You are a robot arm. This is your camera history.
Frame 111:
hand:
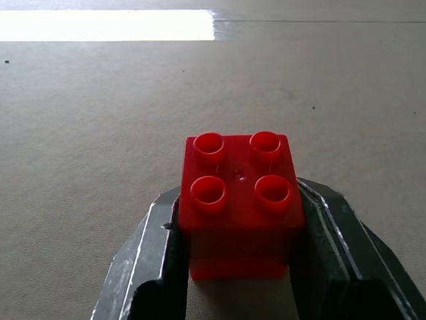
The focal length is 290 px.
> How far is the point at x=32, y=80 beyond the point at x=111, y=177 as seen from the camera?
Around 50 mm, I think.
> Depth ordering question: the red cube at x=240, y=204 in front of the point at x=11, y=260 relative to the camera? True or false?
true
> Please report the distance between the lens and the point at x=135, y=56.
I'd say 180 mm.
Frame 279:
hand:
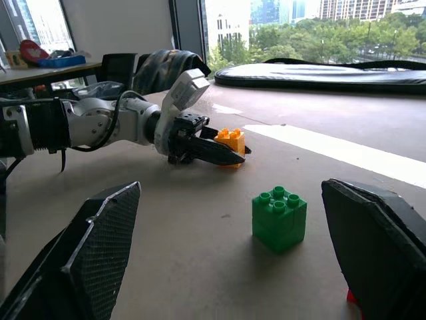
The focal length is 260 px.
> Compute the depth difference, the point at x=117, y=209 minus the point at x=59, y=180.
Depth difference is -269 mm.
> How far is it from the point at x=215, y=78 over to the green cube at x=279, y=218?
Around 662 mm.
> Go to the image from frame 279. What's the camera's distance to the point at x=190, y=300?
That's 183 mm.
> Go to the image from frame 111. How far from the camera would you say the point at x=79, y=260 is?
95 mm.
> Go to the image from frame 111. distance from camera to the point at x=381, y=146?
Depth: 127 mm.
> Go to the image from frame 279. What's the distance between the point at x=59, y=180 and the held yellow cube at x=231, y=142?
Roughly 233 mm in a straight line.
